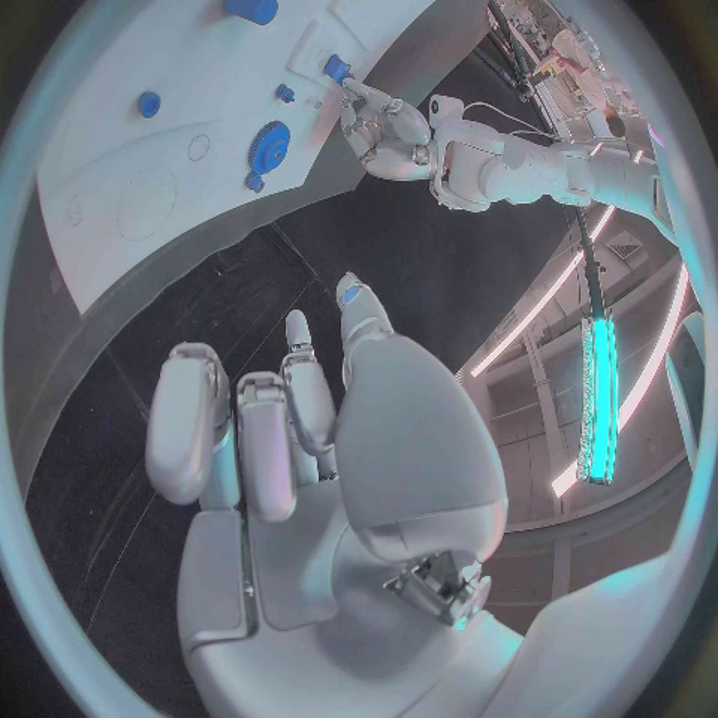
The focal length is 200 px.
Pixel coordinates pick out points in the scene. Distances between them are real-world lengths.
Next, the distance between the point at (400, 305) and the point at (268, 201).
roughly 35.9 inches
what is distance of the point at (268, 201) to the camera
roughly 11.9 inches
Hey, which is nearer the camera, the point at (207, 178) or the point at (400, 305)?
the point at (207, 178)
